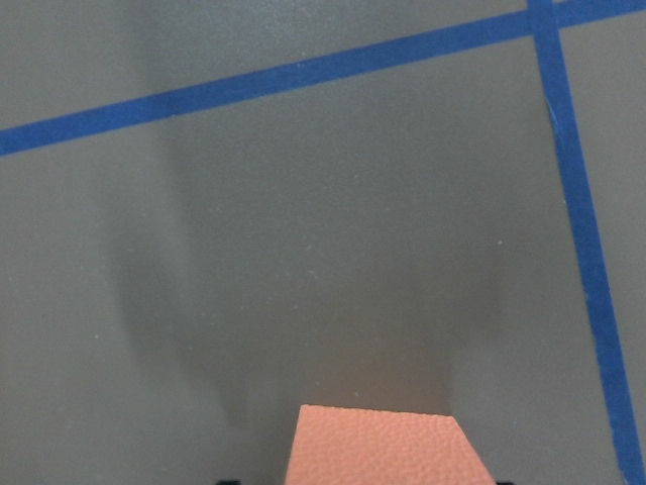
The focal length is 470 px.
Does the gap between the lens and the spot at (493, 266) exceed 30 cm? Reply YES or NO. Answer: NO
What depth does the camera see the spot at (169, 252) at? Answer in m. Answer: 0.187 m
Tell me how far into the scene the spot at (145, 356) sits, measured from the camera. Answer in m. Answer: 0.188 m
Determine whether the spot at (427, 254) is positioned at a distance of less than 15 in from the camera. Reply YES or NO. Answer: YES
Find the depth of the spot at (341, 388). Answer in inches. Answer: 7.4 in
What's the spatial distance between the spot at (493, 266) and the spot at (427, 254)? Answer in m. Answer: 0.026 m
